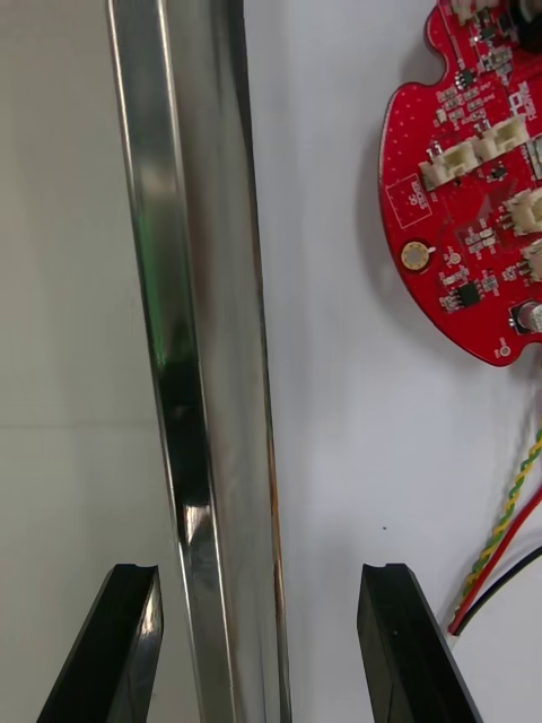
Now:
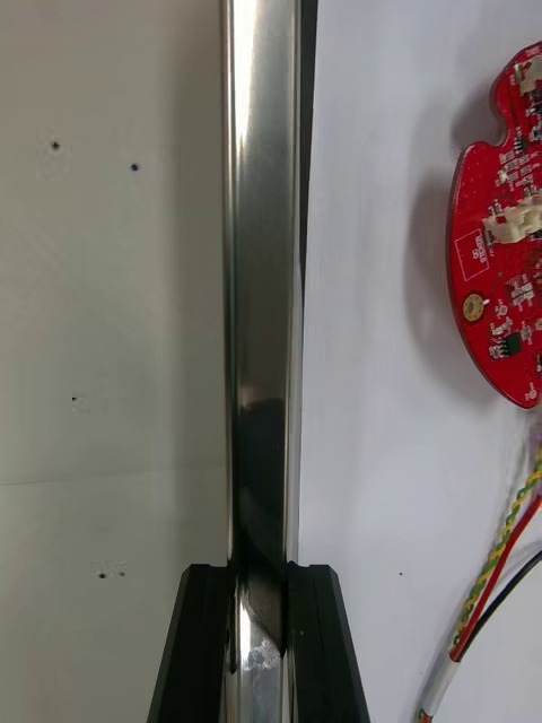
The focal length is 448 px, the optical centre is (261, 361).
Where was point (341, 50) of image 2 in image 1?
out of view
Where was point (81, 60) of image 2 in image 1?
out of view
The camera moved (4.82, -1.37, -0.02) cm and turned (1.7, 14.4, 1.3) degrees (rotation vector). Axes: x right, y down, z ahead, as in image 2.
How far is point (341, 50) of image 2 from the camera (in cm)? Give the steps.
Same point in image 1: out of view, so can't triangulate
Depth ≈ 10.5 cm
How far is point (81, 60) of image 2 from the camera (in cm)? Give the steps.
Same point in image 1: out of view, so can't triangulate
Depth ≈ 9.9 cm
